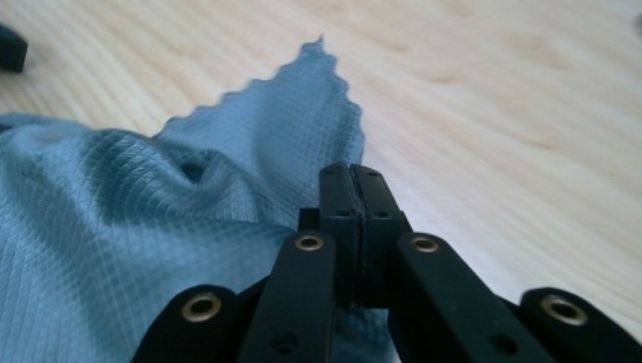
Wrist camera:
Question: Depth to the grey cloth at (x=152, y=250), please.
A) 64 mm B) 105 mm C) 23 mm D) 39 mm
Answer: B

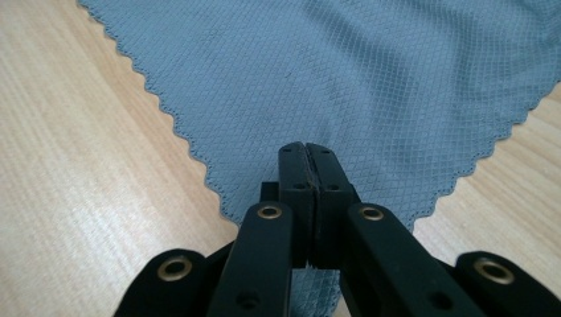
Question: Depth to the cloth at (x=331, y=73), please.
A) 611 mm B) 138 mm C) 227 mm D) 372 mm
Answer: B

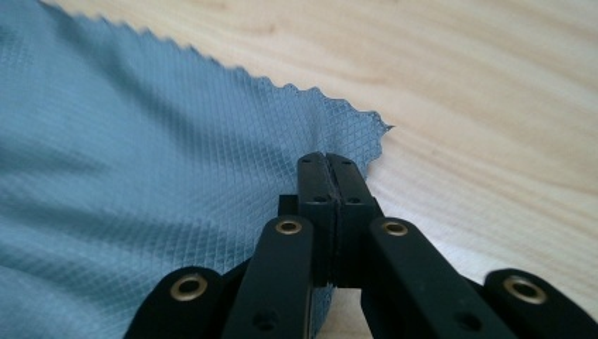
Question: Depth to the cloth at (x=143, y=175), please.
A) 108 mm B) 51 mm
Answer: A

